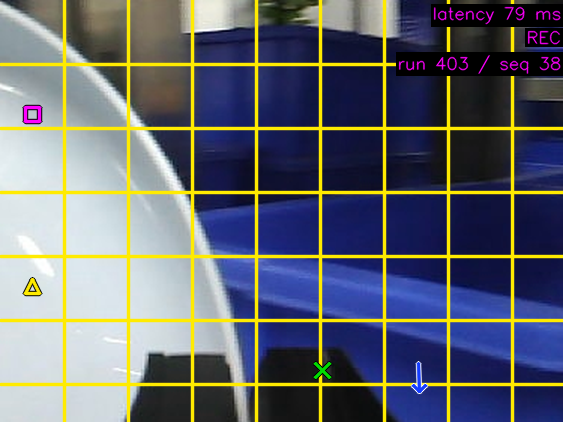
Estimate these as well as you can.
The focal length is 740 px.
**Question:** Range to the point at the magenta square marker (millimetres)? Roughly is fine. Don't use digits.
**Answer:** one hundred seventy-two millimetres

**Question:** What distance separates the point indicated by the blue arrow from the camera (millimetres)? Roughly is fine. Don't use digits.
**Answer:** two hundred seventy-seven millimetres

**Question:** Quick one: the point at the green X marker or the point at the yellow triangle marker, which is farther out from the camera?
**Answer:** the point at the yellow triangle marker

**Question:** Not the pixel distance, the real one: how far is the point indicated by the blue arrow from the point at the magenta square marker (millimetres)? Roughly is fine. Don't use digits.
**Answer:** one hundred seventy-five millimetres

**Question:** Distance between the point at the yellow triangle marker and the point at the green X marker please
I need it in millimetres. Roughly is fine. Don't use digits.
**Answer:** ninety-one millimetres

